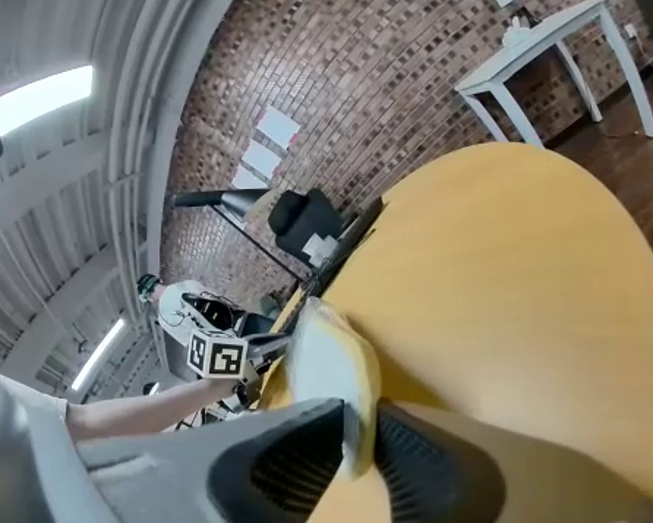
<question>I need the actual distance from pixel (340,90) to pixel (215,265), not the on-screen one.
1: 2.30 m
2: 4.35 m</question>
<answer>1</answer>
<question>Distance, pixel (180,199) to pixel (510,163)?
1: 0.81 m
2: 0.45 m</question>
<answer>1</answer>
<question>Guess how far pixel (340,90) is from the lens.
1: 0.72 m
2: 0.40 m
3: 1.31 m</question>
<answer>3</answer>
